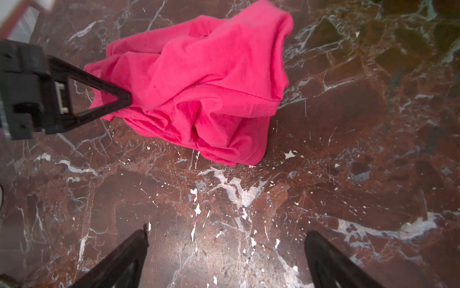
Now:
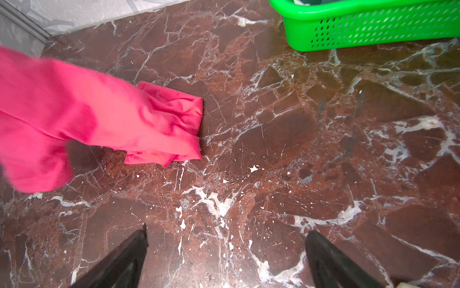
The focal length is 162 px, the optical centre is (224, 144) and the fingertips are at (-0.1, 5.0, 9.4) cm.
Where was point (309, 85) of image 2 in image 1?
[381, 47]
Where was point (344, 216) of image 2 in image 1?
[410, 230]
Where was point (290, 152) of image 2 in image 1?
[342, 138]
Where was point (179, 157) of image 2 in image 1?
[198, 131]
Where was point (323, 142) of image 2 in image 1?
[392, 129]
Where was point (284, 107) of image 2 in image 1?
[340, 77]
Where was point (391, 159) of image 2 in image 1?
out of view
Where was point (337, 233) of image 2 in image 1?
[396, 249]
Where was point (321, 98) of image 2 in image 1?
[398, 67]
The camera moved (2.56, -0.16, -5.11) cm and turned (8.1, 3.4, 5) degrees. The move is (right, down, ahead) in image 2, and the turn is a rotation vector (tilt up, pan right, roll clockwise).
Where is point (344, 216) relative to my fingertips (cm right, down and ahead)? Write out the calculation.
Same point in image 1: (410, 230)
Lens distortion: small
With the camera's turn undone = (410, 230) rotated by (-8.1, -3.4, -5) degrees = (410, 238)
Shift in x = 410 − 344 = 66 px
Pixels from centre = 410 − 224 = 186 px
Depth = (focal length × move right − pixels from centre × move ahead) ÷ shift = (162 × 2.56 − 186 × (-5.11)) ÷ 66 = (414.72 − (-950.46)) ÷ 66 = 1365.18 ÷ 66 = 20.7 cm
Right of the camera ≈ 15.5 cm
Down from the camera ≈ 8.6 cm
Offset = (right, down, depth) − fingertips = (15.5, 8.6, 20.7) − (-0.1, 5.0, 9.4) = (15.6, 3.6, 11.3) cm
If I closed now, would that point be between the fingertips? no
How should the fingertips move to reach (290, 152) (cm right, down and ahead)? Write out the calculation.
Same point in image 1: (342, 138)
Lens distortion: small
With the camera's turn undone = (342, 138) rotated by (-8.1, -3.4, -5) degrees = (328, 151)
Shift in x = 328 − 290 = 38 px
Pixels from centre = 328 − 224 = 104 px
Depth = (focal length × move right − pixels from centre × move ahead) ÷ shift = (162 × 2.56 − 104 × (-5.11)) ÷ 38 = (414.72 − (-531.44)) ÷ 38 = 946.16 ÷ 38 = 24.9 cm
Right of the camera = (x − centre x) × depth ÷ focal length = (290 − 224) × 24.9 ÷ 162 = 10.1 cm
Down from the camera = (y − centre y) × depth ÷ focal length = (152 − 144) × 24.9 ÷ 162 = 1.2 cm
Offset = (right, down, depth) − fingertips = (10.1, 1.2, 24.9) − (-0.1, 5.0, 9.4) = (10.2, -3.8, 15.5) cm
If I closed now, would that point be between the fingertips? no
